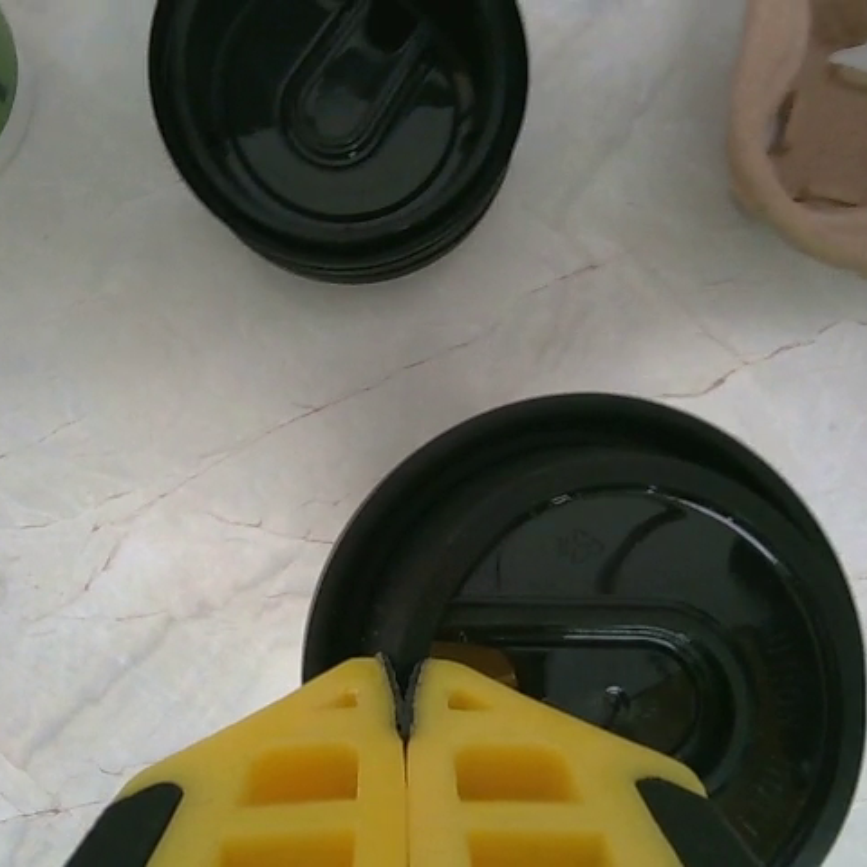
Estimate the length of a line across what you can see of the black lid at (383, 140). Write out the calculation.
Real span ~ 8.2 cm
Edge pixels: (167, 140), (513, 140)
Span in the image = 513 - 167 = 346 px
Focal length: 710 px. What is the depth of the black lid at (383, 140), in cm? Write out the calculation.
Depth = focal length * real span / span in the image = 710 * 8.2 / 346 = 16.8 cm
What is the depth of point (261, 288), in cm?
21.5
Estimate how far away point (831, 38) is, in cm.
21.5
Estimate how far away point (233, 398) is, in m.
0.22
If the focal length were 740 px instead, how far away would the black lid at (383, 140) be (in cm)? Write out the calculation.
Depth = focal length * real span / span in the image = 740 * 8.2 / 346 = 17.5 cm
